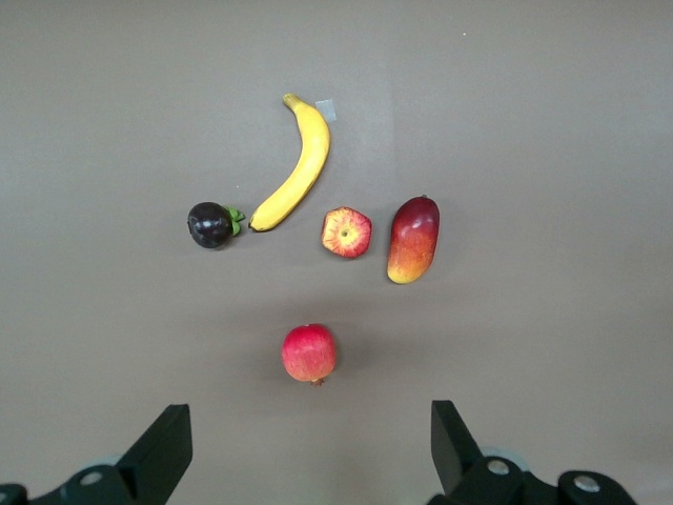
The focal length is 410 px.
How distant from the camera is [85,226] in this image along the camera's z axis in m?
0.579

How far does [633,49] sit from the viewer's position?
55.5 centimetres

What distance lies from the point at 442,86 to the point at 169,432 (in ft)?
1.818

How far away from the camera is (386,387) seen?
620 mm

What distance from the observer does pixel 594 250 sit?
592mm

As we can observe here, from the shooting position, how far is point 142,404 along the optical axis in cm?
61.9

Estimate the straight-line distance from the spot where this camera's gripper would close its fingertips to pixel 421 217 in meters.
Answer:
0.402

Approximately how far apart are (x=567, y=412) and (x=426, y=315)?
0.908 feet

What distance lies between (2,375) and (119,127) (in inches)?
16.27

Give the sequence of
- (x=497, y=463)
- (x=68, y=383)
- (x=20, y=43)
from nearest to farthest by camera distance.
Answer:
(x=497, y=463)
(x=20, y=43)
(x=68, y=383)

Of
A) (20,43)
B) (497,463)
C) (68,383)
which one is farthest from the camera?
(68,383)

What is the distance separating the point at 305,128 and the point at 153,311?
0.345 m

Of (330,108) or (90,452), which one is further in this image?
(90,452)

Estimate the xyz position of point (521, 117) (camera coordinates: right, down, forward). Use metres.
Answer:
(0.253, -0.195, 0.566)

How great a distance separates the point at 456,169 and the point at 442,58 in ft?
0.499

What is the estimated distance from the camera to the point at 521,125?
1.862 ft

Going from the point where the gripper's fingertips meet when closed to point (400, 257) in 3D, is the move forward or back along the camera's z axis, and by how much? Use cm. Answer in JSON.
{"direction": "forward", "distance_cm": 38.2}

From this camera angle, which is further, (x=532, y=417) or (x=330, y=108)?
(x=532, y=417)

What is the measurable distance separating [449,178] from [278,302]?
0.305 meters

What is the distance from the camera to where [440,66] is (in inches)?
21.86

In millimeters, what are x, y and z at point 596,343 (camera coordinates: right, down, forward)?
(390, 131, 614)

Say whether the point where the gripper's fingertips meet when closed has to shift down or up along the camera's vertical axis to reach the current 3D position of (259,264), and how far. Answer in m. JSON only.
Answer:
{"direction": "up", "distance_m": 0.051}

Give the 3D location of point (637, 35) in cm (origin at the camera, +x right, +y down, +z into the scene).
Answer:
(40.7, -30.3, 55.3)

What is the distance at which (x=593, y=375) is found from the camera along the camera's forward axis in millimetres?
622

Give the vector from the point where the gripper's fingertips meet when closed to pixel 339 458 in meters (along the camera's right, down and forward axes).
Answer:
(0.009, 0.253, 0.472)

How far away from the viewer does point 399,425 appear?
630 mm

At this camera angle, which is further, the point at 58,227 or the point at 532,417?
the point at 532,417
